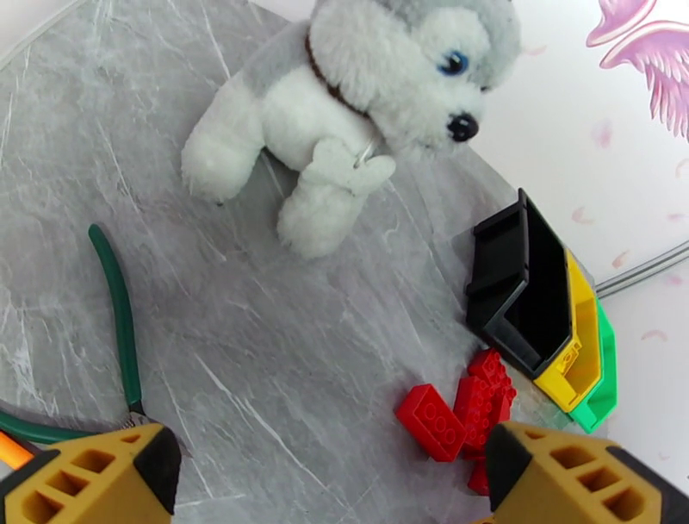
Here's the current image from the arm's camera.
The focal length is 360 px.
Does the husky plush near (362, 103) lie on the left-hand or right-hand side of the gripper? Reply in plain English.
Relative to the end effector, the husky plush near (362, 103) falls on the right.
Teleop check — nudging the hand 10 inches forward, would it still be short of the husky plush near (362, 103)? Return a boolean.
false
